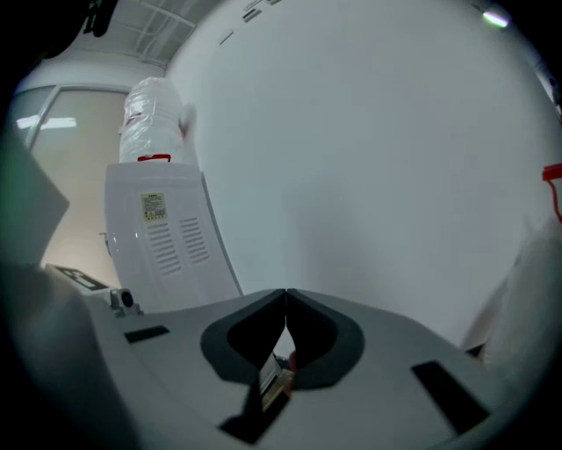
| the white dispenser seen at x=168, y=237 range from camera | 0.264 meters |
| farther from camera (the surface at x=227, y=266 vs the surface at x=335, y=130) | the surface at x=227, y=266 |
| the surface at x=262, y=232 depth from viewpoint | 0.302 meters |
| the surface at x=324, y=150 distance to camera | 0.205 meters |
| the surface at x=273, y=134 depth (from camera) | 0.244 meters |
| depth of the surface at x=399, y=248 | 0.172 meters |
